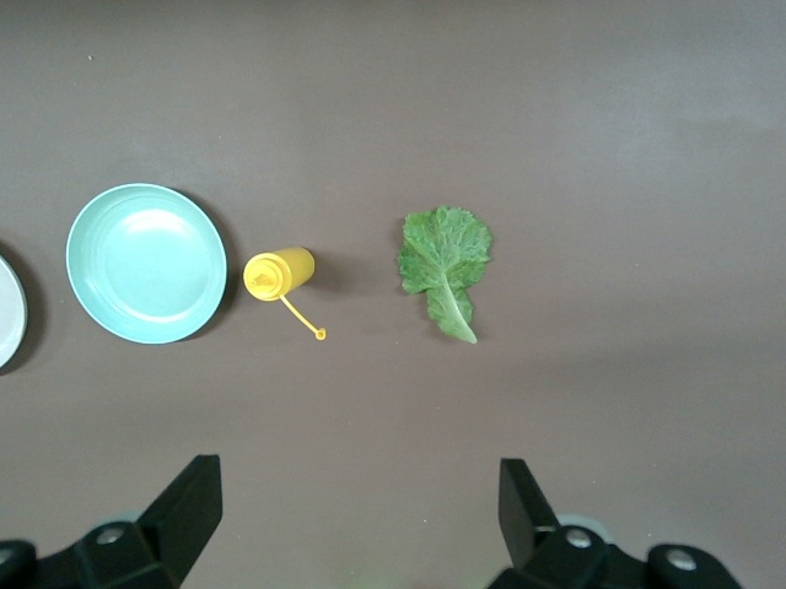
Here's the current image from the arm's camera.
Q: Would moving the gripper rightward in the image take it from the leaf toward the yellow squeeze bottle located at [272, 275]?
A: No.
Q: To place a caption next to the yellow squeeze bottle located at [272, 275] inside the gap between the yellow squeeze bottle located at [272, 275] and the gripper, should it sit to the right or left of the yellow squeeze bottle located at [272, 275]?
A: Right.
